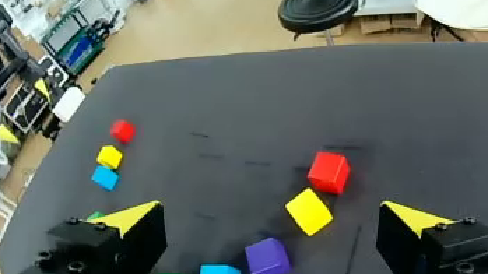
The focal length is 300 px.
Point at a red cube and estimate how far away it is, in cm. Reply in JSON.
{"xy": [330, 169], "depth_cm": 28.1}
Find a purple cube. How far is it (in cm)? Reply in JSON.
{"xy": [267, 259], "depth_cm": 23.7}
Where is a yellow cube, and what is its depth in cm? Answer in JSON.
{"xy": [311, 214], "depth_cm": 25.7}
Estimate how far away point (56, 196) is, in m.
0.475
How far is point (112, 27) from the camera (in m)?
3.897
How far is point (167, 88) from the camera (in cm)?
56.2
